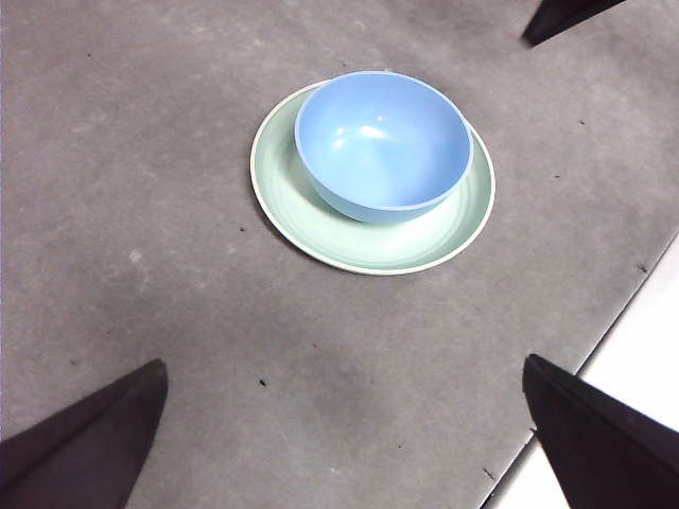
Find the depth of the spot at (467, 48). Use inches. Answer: I'd estimate 20.4 inches.
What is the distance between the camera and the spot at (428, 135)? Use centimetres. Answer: The spot at (428, 135) sits about 41.0 centimetres away.
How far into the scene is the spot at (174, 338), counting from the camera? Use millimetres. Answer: It's about 332 millimetres away.
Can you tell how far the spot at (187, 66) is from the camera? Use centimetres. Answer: 46.1 centimetres from the camera.
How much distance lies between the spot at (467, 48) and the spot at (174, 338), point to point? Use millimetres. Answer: 416 millimetres or so.
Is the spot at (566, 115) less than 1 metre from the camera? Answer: Yes.
